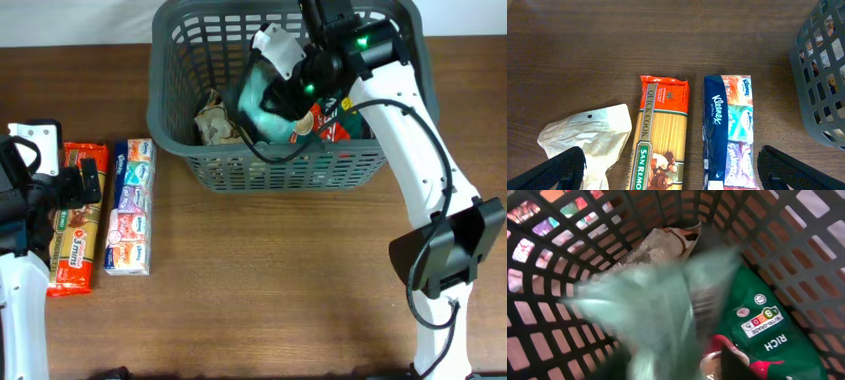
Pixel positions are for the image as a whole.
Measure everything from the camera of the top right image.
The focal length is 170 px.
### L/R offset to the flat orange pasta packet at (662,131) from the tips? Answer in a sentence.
Centering the tool tip on the flat orange pasta packet at (662,131) calls for a sideways translation of 0.020 metres left.

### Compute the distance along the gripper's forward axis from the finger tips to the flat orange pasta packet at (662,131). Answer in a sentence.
The gripper's remaining advance to be level with the flat orange pasta packet at (662,131) is 0.149 metres.

